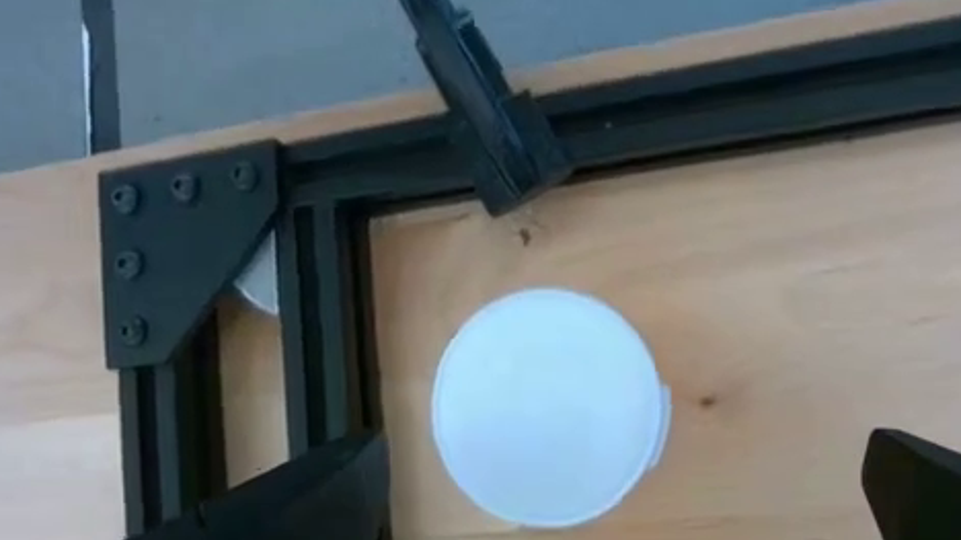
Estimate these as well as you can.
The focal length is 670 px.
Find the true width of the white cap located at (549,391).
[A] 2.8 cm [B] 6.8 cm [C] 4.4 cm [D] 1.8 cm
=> [C]
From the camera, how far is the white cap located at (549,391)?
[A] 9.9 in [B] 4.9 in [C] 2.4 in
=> [B]
